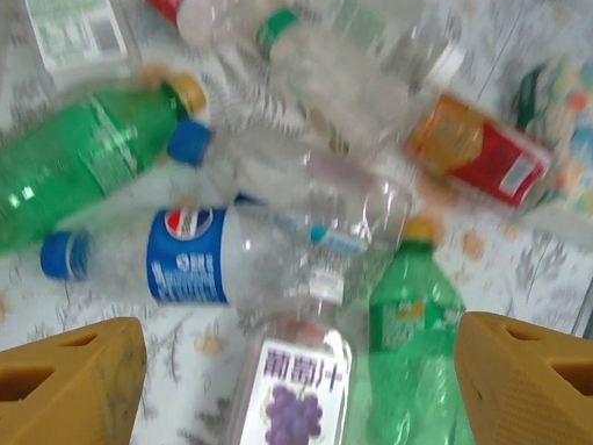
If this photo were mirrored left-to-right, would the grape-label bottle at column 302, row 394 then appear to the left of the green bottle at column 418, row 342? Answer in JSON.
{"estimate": "no"}

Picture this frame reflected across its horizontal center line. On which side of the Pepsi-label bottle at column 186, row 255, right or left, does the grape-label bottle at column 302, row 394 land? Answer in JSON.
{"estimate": "right"}

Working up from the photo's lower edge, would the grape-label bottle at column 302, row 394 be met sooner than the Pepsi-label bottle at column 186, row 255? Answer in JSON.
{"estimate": "yes"}

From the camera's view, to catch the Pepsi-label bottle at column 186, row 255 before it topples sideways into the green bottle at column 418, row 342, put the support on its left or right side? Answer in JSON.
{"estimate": "right"}

